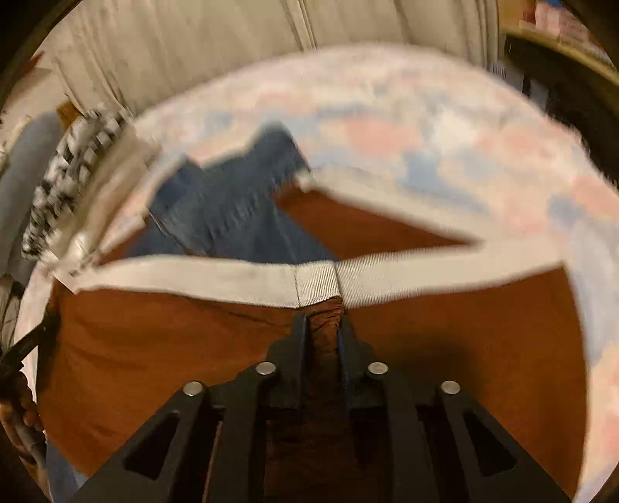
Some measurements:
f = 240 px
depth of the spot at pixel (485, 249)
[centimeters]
14.9 cm
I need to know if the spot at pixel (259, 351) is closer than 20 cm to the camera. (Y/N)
Y
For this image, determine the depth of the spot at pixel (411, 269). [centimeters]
14.9 cm
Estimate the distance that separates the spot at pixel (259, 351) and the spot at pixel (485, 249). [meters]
0.174 m
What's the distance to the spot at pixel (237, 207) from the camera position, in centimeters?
19.8 cm
